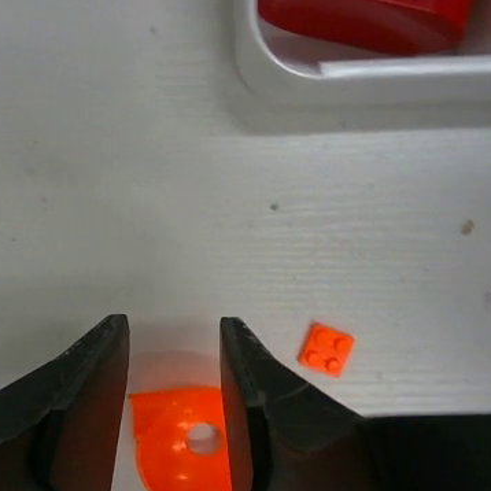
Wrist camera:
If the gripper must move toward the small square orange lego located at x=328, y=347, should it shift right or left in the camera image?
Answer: right
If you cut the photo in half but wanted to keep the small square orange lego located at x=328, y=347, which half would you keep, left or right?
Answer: right
